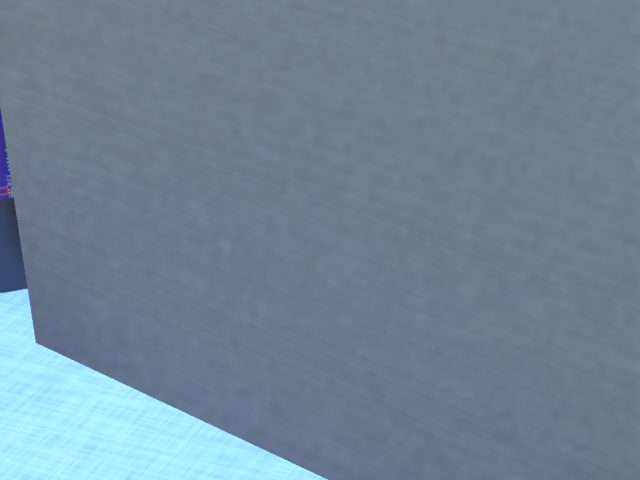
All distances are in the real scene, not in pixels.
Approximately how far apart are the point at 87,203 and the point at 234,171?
0.08 m

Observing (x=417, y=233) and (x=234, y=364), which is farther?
(x=234, y=364)

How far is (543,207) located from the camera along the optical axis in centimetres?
39.5

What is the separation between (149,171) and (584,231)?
0.528 ft

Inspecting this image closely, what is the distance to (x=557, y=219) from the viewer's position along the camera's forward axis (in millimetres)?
394

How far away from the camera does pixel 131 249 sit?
518 millimetres

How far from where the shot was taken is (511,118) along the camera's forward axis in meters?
0.39

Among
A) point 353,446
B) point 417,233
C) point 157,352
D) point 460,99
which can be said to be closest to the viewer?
point 460,99

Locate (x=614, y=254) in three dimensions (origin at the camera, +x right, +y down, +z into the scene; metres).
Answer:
(0.072, 0.004, 0.386)

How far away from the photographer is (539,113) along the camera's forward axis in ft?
1.26

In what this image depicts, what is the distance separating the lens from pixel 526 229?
1.318 ft

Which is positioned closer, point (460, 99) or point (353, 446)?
point (460, 99)

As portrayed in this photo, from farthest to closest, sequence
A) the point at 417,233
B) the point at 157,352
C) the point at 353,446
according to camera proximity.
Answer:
the point at 157,352, the point at 353,446, the point at 417,233

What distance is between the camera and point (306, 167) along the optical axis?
447 mm

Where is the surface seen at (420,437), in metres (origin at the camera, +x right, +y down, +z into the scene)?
(0.029, 0.058, 0.459)

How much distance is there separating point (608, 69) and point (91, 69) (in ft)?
0.62

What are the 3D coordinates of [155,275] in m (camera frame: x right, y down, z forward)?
(-0.054, 0.012, 0.514)

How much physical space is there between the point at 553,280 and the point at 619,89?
5.9 centimetres

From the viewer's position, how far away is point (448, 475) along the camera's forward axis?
18.00 inches

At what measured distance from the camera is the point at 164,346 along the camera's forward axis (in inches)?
20.72

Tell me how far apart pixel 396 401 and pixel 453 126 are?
0.10 meters

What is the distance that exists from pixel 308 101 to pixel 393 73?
3.4 centimetres
